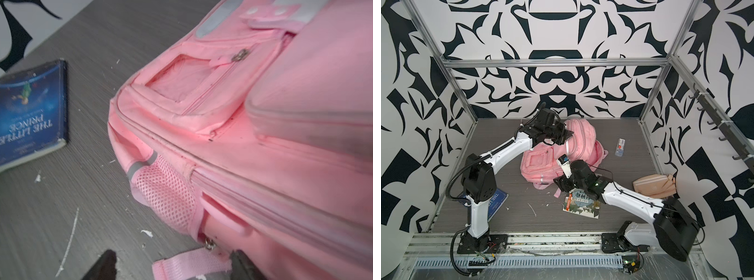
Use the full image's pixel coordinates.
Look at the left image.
For the fingers to line up with the flat pink webbing strap near (188, 266), the hand should shift 0.6 in to the right.
To bring the jaws onto the flat pink webbing strap near (188, 266) vertically in the wrist view, the gripper should travel 4.3 in down.
